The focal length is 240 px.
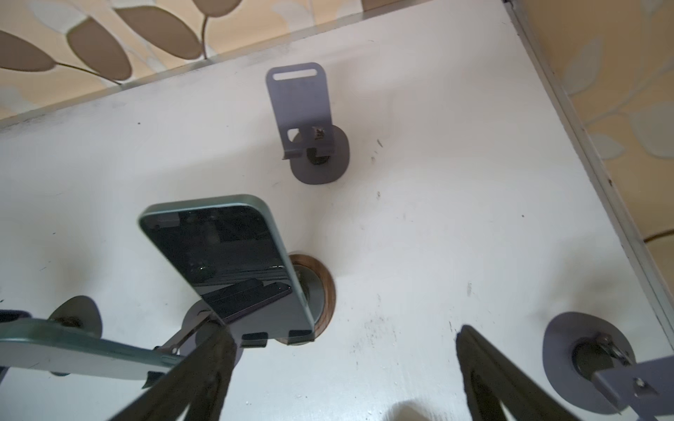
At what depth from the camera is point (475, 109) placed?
308 mm

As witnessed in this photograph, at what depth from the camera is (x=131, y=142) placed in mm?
357

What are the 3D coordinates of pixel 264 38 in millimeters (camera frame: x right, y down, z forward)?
(-125, -258, 387)

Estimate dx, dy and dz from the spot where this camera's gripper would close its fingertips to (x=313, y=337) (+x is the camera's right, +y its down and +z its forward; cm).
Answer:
(-2.5, 5.8, 11.6)

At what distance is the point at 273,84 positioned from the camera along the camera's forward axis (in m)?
0.22

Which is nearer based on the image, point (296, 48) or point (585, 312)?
point (585, 312)

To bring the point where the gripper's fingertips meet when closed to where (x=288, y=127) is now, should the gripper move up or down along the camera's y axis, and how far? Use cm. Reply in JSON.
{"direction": "up", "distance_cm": 12.9}

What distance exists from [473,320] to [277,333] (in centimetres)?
20.3

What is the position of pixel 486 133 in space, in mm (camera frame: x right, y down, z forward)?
(185, -88, 299)

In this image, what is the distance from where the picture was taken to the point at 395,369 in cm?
25.1

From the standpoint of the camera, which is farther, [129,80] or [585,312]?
[129,80]

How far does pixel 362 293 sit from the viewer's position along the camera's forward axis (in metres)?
0.27

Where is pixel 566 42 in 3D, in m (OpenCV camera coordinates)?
(0.316, -0.216, 0.330)

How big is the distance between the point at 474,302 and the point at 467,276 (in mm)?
26

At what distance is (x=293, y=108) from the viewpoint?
0.772ft

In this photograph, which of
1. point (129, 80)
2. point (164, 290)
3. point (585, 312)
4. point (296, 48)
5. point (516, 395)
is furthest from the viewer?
point (129, 80)

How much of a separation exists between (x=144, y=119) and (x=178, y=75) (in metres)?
0.08

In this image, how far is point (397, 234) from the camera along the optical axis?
0.28 metres

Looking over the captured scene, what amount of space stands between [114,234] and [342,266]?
0.32 metres

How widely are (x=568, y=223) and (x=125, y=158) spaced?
589 millimetres

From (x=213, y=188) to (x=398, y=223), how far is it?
0.825 ft

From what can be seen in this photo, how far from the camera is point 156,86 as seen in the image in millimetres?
376

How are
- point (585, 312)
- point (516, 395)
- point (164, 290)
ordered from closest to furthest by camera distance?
1. point (516, 395)
2. point (585, 312)
3. point (164, 290)

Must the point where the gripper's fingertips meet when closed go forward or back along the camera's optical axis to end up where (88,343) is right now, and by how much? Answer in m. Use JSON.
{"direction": "forward", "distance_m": 0.039}

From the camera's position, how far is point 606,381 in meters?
0.18

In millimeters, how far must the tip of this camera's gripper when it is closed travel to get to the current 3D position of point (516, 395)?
57

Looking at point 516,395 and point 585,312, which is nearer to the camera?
point 516,395
